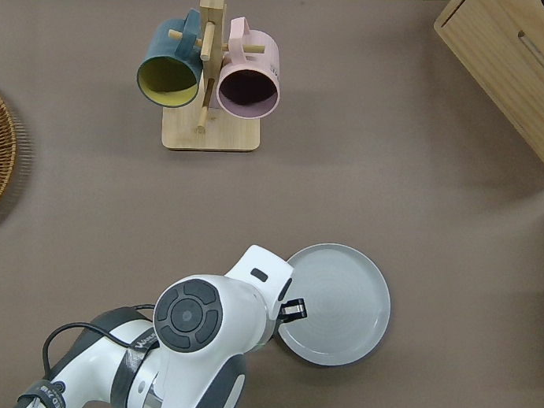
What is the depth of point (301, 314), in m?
0.747
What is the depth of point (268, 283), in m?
0.647
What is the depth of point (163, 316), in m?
0.521
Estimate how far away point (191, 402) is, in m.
0.531
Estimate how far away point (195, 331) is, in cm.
50.8
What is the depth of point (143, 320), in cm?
60.6
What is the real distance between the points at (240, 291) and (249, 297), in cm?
1.9
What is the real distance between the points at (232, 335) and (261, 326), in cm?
8.9
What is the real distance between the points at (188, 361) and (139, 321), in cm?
11.1
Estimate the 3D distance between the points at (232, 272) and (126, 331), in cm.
14.7
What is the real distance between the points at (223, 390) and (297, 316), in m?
0.236
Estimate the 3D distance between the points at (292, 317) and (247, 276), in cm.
15.3
